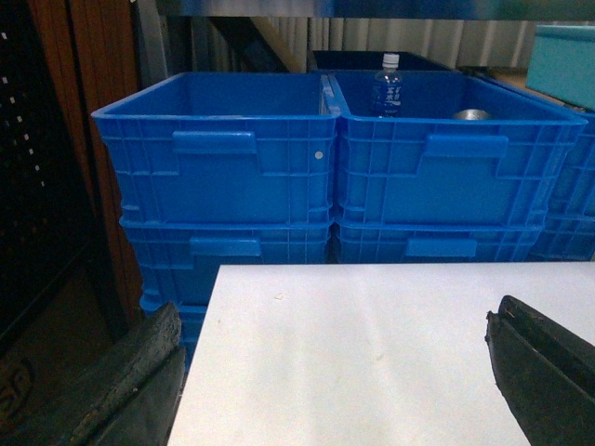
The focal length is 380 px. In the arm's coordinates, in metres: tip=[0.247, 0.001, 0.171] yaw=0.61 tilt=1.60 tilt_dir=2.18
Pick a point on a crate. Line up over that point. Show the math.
Crate: pixel (232, 144)
Spot straight below the gripper: below the picture
Offset right in the picture: about -0.096 m
Offset up in the picture: about 0.381 m
Picture right, in the arm's axes = (cos(yaw), sin(yaw)) = (cos(0.61), sin(0.61)) = (0.820, 0.573)
Picture up, in the arm's axes = (-sin(yaw), cos(yaw)) = (-0.573, 0.820)
Move = offset right * picture right + offset up * picture up = -0.096 * (0.820, 0.573) + 0.381 * (-0.573, 0.820) = (-0.297, 0.257) m
New position = tip + move = (0.247, 0.001) + (-0.297, 0.257) = (-0.050, 0.258) m
Length of the move = sqrt((-0.297)^2 + 0.257^2) = 0.393 m
Already lined up (within 0.02 m)? 0.393 >= 0.02, so no
